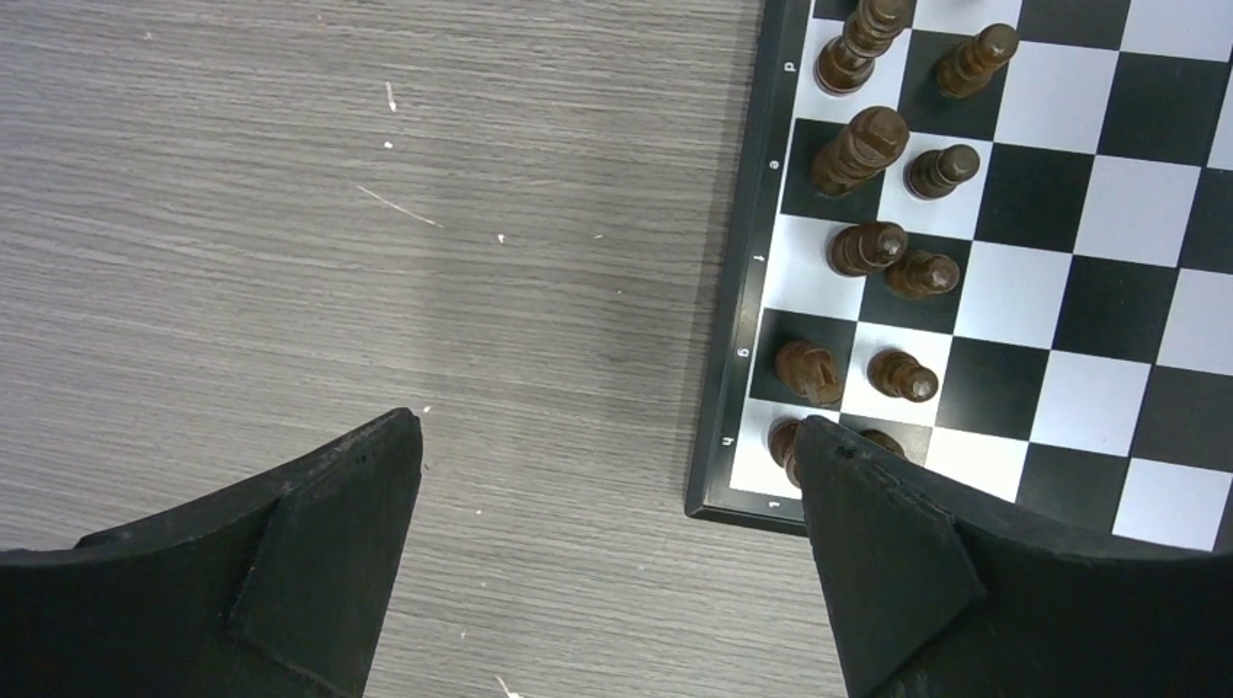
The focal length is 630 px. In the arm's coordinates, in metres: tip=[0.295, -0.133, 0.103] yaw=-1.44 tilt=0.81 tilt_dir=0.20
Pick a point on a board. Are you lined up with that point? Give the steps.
Board: at (1076, 338)
Where the gripper would land, going straight down: (626, 385)
Error right in the image ≈ 0.149 m
Error up in the image ≈ 0.020 m
Image right, in the arm's axes = (cos(yaw), sin(yaw)) = (cos(-1.44), sin(-1.44)) = (0.130, -0.991)
Image up, in the arm's axes = (-sin(yaw), cos(yaw)) = (0.991, 0.130)
Move = error right × image right + error up × image up = 0.149 × (0.130, -0.991) + 0.020 × (0.991, 0.130) = (0.039, -0.145) m
Target = tip + move = (0.295, -0.133) + (0.039, -0.145) = (0.334, -0.278) m
Distance to move = √(0.039² + (-0.145)²) = 0.150 m
Lined up (within 0.02 m)? 0.150 ≥ 0.02, so no
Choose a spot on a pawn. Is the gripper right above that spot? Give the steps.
Pawn: at (964, 69)
Where the gripper would land, going straight down: (626, 385)
Error right in the image ≈ 0.103 m
Error up in the image ≈ 0.100 m
Image right, in the arm's axes = (cos(yaw), sin(yaw)) = (cos(-1.44), sin(-1.44)) = (0.130, -0.991)
Image up, in the arm's axes = (-sin(yaw), cos(yaw)) = (0.991, 0.130)
Move = error right × image right + error up × image up = 0.103 × (0.130, -0.991) + 0.100 × (0.991, 0.130) = (0.112, -0.089) m
Target = tip + move = (0.295, -0.133) + (0.112, -0.089) = (0.407, -0.222) m
Distance to move = √(0.112² + (-0.089)²) = 0.143 m
Lined up (within 0.02 m)? 0.143 ≥ 0.02, so no
